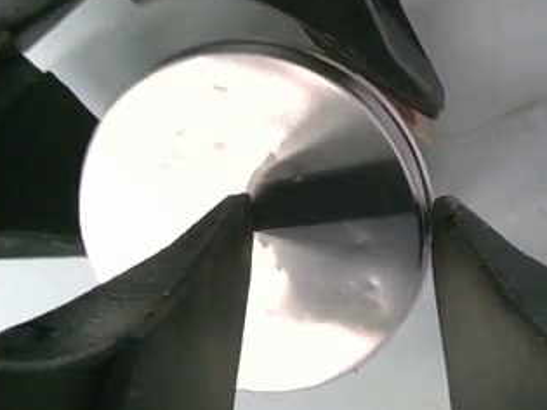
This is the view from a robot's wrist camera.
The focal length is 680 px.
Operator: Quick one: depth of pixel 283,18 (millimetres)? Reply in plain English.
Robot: Measured from the camera, pixel 283,18 is 205 millimeters away.
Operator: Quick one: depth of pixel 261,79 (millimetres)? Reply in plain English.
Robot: Pixel 261,79 lies at roughly 141 millimeters from the camera.
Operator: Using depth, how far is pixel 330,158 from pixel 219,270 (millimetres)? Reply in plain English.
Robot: The distance separating pixel 330,158 and pixel 219,270 is roughly 38 millimeters.
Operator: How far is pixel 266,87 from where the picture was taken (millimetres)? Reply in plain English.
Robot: The scene depth at pixel 266,87 is 141 millimeters.
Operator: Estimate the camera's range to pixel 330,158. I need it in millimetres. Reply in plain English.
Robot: The scene depth at pixel 330,158 is 141 millimeters.
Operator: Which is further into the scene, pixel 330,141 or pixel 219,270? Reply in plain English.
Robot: Out of pixel 330,141 and pixel 219,270, the one further from the camera is pixel 330,141.
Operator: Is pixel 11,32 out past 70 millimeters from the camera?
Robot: yep
